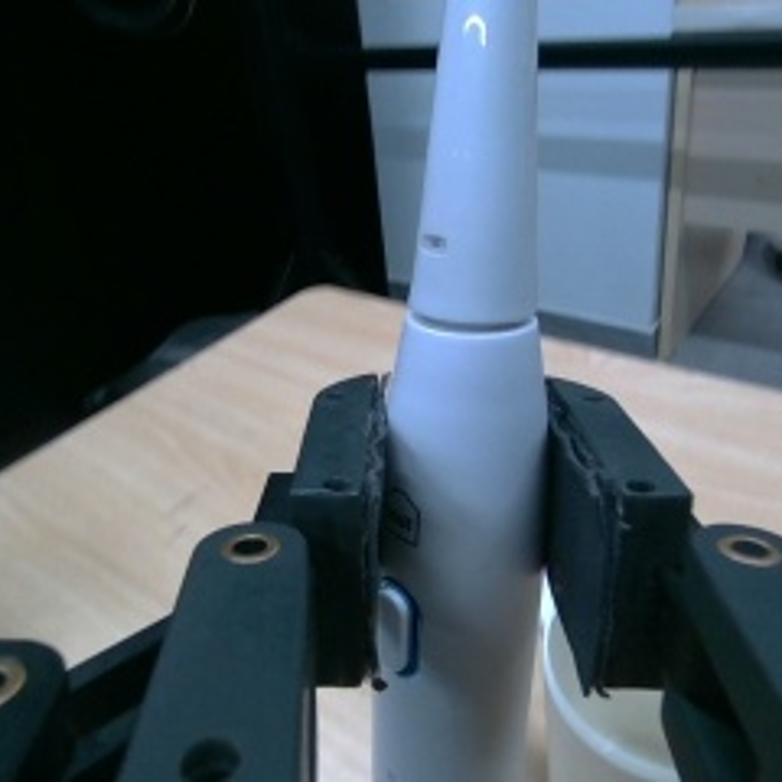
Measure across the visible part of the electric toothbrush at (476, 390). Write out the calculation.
True span ≈ 2.0 cm
Endpoints: (389, 388), (542, 393)
Span in the image = √((542 - 389)² + (393 - 388)²) = 153 px
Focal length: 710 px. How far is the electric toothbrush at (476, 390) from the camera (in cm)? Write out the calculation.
Depth = focal length · true span / span in the image = 710 · 2.0 / 153 = 9.3 cm
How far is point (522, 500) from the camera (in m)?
0.092
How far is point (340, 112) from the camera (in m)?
1.413
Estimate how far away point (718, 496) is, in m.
0.391
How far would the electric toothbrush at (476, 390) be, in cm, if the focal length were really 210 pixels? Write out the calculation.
Depth = focal length · true span / span in the image = 210 · 2.0 / 153 = 2.7 cm
